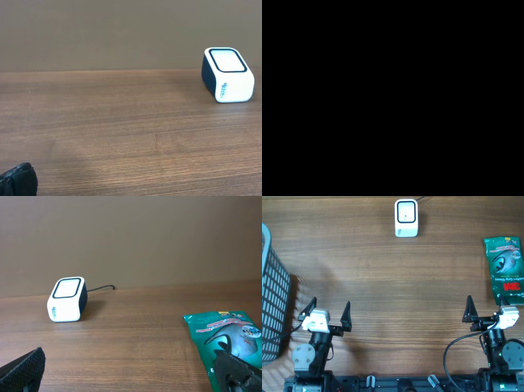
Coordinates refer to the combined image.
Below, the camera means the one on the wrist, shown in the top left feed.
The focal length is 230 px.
Q: What's the scanner @ (228, 83)'s width (millimetres)? Number only.
A: 117
Q: I want to know how far the scanner @ (228, 83) is from the camera. (Unit: millimetres) Number only.
A: 469
